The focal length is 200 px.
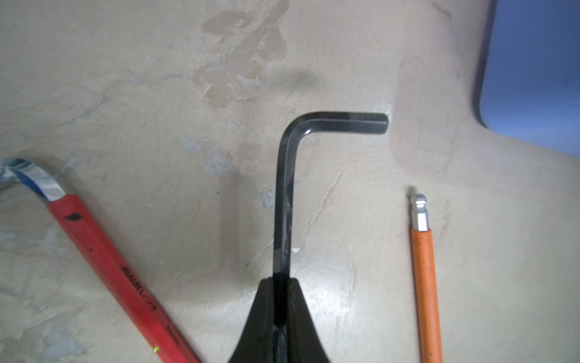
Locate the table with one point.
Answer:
[125,94]

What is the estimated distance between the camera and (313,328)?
65 millimetres

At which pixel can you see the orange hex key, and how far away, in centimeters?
[423,283], 13.1 centimeters

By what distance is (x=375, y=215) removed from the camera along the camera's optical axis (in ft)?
0.440

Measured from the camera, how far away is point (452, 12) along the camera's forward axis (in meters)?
0.140

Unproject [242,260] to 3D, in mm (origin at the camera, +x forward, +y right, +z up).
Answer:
(121, -22, -47)

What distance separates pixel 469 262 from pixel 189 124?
0.209m

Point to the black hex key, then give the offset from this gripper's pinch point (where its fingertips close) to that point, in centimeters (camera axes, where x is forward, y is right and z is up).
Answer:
[284,188], offset (-0.7, 0.3, 4.6)

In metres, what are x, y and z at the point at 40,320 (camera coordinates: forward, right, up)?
(0.105, -0.123, -0.071)

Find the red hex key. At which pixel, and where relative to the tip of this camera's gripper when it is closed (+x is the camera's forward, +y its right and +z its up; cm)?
(103, 251), offset (0.7, -8.6, 1.5)

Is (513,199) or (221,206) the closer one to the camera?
(221,206)

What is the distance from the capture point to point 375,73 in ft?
0.432

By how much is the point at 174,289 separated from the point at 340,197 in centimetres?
11.0

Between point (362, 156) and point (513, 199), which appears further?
point (513, 199)

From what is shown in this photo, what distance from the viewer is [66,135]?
0.344 ft

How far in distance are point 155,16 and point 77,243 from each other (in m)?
0.116

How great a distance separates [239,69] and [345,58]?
67 millimetres

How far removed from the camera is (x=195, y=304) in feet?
0.384

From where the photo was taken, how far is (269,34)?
12.0 centimetres

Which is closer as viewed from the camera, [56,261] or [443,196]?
[56,261]

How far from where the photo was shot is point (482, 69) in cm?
14.5
